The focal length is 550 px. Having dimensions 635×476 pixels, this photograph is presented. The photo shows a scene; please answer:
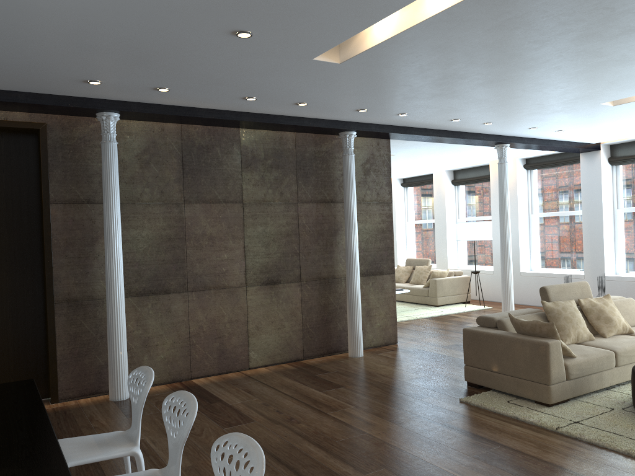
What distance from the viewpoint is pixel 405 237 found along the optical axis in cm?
1470

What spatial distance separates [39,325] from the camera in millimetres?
5653

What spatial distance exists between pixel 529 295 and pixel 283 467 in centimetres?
856

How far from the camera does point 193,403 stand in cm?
260

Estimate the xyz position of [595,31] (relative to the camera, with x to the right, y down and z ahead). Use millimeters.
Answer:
(2026, -1505, 4015)

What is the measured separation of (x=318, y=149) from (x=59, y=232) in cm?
326

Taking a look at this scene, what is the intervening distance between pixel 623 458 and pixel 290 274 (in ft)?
13.5

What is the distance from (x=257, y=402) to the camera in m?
5.29

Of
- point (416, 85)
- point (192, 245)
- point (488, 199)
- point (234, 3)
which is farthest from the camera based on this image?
point (488, 199)

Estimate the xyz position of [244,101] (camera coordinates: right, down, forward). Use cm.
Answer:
(-76, -141, 570)

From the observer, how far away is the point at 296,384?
588cm

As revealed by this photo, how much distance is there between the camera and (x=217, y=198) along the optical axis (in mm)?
6426

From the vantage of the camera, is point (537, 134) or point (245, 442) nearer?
point (245, 442)

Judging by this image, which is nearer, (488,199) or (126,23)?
(126,23)

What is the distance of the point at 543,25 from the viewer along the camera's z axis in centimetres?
384

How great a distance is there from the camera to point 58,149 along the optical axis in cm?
555

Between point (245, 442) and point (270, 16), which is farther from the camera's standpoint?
point (270, 16)

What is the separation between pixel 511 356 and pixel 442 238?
8190 millimetres

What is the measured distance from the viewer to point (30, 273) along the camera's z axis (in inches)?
221

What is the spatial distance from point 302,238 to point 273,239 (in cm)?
41

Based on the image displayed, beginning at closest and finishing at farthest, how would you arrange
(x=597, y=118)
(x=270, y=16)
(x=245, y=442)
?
(x=245, y=442) → (x=270, y=16) → (x=597, y=118)

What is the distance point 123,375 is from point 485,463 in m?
3.60

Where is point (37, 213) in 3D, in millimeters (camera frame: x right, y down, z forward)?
(-2880, -252, 5656)
